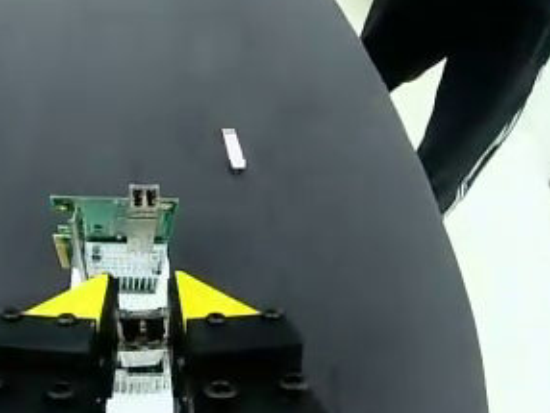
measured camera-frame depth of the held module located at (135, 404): 265 millimetres
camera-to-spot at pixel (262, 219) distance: 384 millimetres
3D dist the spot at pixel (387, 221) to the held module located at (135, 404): 298 millimetres
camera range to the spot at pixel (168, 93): 434 millimetres
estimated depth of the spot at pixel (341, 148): 464 millimetres
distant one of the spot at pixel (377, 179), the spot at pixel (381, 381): the spot at pixel (377, 179)
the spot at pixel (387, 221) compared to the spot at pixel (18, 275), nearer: the spot at pixel (18, 275)
